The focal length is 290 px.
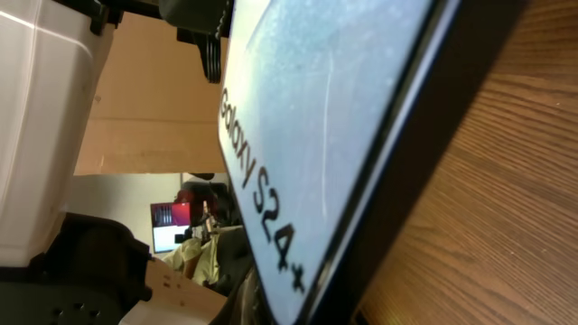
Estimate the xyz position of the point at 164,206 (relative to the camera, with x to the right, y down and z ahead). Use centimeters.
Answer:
(-121.2, 45.0, 291.7)

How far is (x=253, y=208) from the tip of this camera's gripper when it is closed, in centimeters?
4.6

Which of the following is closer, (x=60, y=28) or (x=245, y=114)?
(x=245, y=114)

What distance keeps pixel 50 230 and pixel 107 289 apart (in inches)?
2.49

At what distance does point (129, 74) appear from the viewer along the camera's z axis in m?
0.740

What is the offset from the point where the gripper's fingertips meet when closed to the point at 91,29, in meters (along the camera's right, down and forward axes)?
(-0.120, -0.116, 0.084)

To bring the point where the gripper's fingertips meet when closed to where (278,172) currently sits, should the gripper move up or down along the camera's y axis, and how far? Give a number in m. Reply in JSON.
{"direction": "up", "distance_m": 0.033}

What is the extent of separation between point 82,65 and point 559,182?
337 millimetres

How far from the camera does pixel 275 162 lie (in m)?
0.051

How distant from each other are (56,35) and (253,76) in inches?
6.74

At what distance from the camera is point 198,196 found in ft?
9.697

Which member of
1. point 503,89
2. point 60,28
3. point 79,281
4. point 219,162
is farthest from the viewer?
point 219,162

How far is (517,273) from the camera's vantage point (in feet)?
0.783

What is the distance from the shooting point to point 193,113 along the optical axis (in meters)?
0.779

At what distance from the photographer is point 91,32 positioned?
0.592 feet

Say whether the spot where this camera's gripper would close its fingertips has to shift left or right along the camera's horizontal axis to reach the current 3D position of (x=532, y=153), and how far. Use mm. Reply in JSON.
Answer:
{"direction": "right", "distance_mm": 193}

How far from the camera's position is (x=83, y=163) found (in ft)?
2.571

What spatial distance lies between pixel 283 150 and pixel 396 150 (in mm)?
21

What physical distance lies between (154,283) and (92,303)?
0.181 ft

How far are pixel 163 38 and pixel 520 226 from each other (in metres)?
0.776

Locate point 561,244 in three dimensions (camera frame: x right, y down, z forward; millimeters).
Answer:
(200, 60, 211)

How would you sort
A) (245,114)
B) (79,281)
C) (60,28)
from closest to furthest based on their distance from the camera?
(245,114)
(60,28)
(79,281)

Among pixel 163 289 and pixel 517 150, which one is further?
pixel 163 289

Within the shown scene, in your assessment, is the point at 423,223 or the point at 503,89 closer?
the point at 503,89

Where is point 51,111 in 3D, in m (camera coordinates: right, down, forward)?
(-0.147, -0.031, 0.182)

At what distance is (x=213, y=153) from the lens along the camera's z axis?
81.5 cm

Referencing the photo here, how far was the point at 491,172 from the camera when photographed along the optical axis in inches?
10.13
